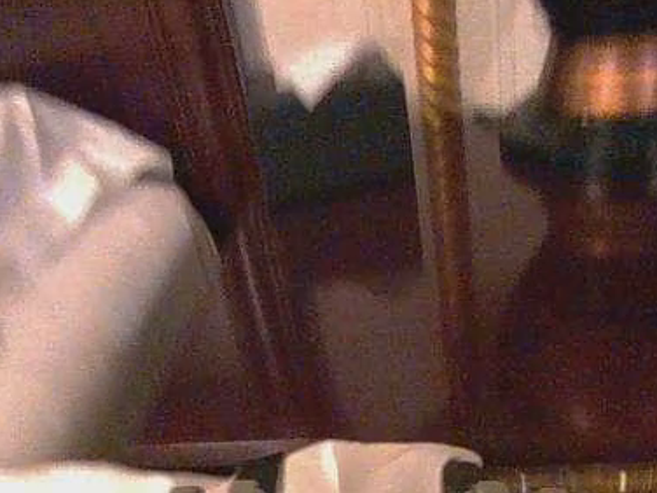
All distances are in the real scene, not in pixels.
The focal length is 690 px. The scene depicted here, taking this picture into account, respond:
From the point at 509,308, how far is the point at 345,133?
0.217 meters

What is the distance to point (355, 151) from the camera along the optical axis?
57.5 cm

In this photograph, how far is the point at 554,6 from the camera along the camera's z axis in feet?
1.713

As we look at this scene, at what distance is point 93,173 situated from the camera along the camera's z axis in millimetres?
697

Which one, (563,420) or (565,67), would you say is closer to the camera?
(563,420)

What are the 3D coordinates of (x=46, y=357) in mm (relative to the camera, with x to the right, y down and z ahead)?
(-207, 82, 493)

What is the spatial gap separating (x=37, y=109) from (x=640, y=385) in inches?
23.26

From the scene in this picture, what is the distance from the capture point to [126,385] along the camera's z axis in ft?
1.745

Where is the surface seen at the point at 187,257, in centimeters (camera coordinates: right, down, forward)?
(-14.3, 1.3, 70.0)

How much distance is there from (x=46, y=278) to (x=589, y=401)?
43.0 centimetres

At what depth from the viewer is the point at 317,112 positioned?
55.8 cm

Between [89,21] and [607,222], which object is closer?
[607,222]

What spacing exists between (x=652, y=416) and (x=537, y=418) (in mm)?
56

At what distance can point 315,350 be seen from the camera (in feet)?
1.375

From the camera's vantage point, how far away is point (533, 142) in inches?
22.35

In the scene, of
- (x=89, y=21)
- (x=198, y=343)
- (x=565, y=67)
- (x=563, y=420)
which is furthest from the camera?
(x=89, y=21)

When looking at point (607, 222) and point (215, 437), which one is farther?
point (607, 222)

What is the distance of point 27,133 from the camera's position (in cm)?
66.0

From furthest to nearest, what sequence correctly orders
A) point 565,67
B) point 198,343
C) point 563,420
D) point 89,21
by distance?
1. point 89,21
2. point 565,67
3. point 198,343
4. point 563,420

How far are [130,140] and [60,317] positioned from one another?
0.278 metres

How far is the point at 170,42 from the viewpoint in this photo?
728 millimetres

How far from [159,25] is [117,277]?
0.916 feet

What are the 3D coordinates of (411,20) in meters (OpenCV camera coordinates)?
(0.091, -0.245, 0.776)
